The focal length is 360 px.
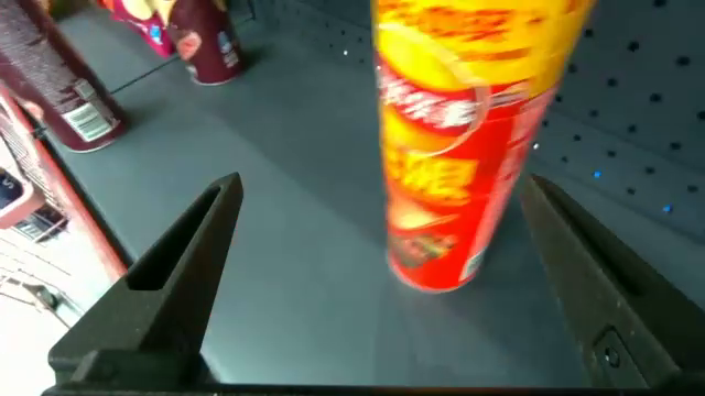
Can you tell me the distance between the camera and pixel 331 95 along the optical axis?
38.7 centimetres

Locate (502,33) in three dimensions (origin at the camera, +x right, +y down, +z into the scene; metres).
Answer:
(0.039, -0.043, 0.093)

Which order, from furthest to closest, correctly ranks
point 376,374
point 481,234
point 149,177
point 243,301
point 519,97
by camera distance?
point 149,177 > point 243,301 > point 376,374 > point 481,234 > point 519,97

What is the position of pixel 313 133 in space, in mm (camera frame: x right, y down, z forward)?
(-38, -64, 352)

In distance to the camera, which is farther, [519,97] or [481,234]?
[481,234]

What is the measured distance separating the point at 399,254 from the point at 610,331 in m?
0.153

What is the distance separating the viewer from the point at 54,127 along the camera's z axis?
0.329 m

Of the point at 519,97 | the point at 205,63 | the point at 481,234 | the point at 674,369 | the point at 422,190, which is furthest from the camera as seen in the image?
the point at 205,63

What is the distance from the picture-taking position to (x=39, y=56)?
28.6cm

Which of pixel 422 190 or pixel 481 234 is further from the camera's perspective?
pixel 481 234

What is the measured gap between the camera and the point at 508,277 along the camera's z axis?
25.3cm

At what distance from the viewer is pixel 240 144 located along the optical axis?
0.350 meters

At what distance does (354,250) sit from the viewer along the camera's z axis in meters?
0.274

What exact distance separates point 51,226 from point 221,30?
1.834ft

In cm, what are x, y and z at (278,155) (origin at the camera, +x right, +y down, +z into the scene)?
(-7.0, -4.1, 33.8)

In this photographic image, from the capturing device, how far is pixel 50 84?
0.988 feet

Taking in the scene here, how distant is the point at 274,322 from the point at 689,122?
0.289m

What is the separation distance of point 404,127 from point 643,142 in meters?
0.208

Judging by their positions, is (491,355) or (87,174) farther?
(87,174)

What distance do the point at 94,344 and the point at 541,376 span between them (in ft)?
0.763

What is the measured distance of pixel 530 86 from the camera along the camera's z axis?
11.0 cm

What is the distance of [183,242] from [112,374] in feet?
0.122

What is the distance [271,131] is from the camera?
1.175 feet
